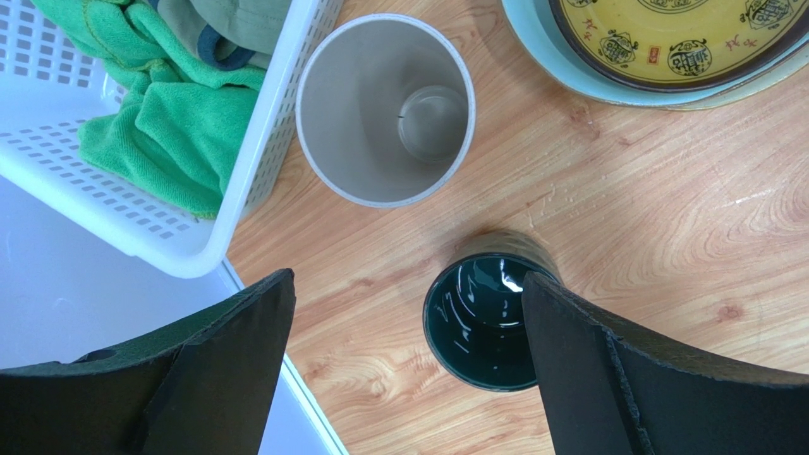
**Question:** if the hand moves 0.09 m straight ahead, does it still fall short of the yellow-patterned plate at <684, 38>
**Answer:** Yes.

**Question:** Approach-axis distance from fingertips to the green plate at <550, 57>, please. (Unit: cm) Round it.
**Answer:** About 16 cm.

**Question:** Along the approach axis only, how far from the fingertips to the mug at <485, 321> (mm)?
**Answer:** About 70 mm.

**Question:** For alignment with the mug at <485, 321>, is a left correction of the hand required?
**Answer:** No.

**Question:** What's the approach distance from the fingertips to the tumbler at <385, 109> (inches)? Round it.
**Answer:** About 7 in.

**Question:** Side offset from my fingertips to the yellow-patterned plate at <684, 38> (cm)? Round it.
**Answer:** 16 cm right.

